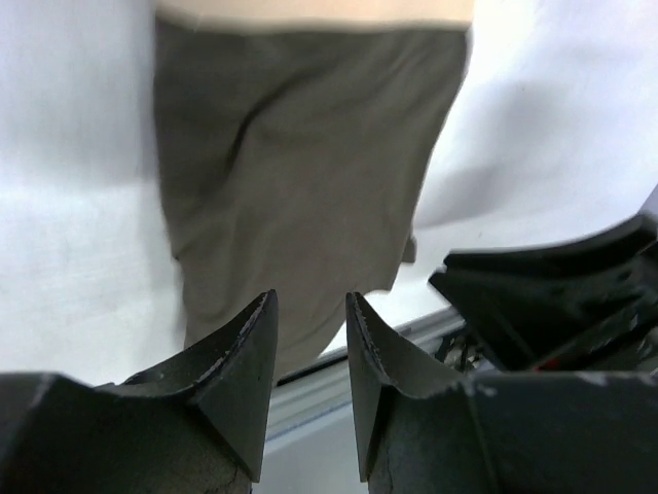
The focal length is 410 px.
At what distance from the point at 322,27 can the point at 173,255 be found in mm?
125

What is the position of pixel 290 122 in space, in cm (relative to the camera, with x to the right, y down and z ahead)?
(-1.7, -5.9, 18.7)

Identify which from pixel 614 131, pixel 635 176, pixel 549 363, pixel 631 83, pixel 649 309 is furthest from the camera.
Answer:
pixel 635 176

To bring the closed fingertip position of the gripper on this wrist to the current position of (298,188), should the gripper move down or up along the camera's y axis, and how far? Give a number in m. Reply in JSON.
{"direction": "up", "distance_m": 0.050}

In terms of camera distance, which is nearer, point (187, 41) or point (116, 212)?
point (187, 41)

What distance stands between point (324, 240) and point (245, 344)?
0.16 m

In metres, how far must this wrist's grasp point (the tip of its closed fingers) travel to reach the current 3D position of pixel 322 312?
0.14

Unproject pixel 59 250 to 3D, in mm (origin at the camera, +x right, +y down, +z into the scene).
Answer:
(-114, 0, 170)

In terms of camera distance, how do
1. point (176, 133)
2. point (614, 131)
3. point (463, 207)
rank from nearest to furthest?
point (176, 133) < point (463, 207) < point (614, 131)

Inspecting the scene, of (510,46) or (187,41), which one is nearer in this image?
(187,41)

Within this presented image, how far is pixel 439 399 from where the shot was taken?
0.04m

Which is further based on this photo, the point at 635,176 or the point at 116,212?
the point at 635,176

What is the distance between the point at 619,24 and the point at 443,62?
170 millimetres

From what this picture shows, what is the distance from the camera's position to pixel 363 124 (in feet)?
0.69

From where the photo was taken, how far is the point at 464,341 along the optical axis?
0.48m

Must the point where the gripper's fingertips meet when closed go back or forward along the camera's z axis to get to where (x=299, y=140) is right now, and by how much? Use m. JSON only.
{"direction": "forward", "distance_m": 0.046}

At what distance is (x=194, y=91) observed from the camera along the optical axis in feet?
0.52

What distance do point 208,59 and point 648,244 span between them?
23.7 cm

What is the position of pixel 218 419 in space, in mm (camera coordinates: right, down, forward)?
(-18, 28, 66)

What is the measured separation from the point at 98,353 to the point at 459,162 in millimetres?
253

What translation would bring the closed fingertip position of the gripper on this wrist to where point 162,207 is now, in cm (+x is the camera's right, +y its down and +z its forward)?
(-7.0, -3.7, 3.4)

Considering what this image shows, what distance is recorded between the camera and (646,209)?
57.7 centimetres

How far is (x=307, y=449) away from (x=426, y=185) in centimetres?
32.7

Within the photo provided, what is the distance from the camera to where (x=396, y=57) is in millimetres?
200

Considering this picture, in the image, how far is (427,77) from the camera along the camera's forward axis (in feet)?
0.71

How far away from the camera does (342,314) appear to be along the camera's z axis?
1.020ft

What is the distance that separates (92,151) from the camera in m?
0.15
